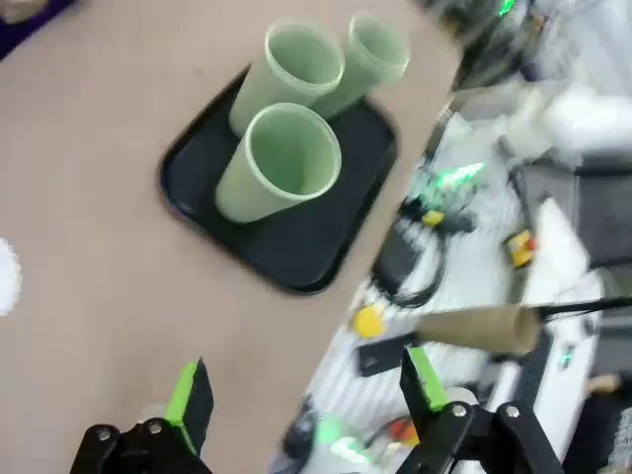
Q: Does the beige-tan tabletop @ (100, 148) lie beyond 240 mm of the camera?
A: Yes.
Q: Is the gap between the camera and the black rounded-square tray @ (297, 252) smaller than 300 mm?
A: No.
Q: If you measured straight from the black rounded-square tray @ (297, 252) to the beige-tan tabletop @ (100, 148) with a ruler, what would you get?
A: approx 279 mm
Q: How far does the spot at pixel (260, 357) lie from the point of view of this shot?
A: Close to 415 mm.
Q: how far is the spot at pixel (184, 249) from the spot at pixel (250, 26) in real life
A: About 362 mm apart.
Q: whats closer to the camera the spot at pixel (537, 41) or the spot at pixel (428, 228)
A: It looks like the spot at pixel (428, 228) is nearer.
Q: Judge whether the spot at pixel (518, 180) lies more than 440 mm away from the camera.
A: Yes.
